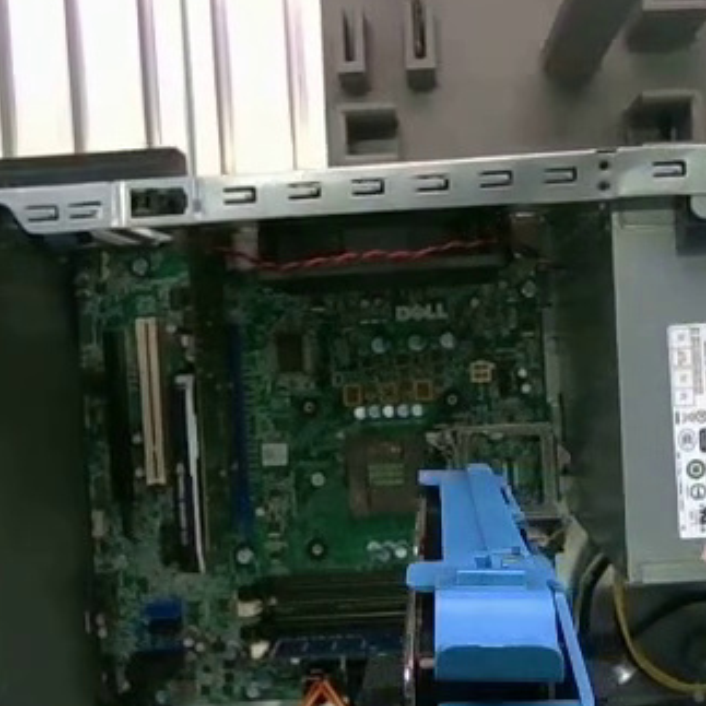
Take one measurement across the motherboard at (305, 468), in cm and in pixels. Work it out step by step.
True size ≈ 24.5 cm
Edge pixels: (90, 479), (557, 457)
Size in the image = √((557 - 90)² + (479 - 457)²) = 468 px
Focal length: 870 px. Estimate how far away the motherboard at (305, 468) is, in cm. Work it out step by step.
Distance from the camera = focal length · true size / size in the image = 870 · 24.5 / 468 = 45.5 cm
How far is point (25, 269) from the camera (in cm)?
37.9
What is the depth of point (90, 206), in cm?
29.7
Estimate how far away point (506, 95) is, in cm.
46.1
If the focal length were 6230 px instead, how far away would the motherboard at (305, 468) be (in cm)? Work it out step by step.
Distance from the camera = focal length · true size / size in the image = 6230 · 24.5 / 468 = 326.1 cm
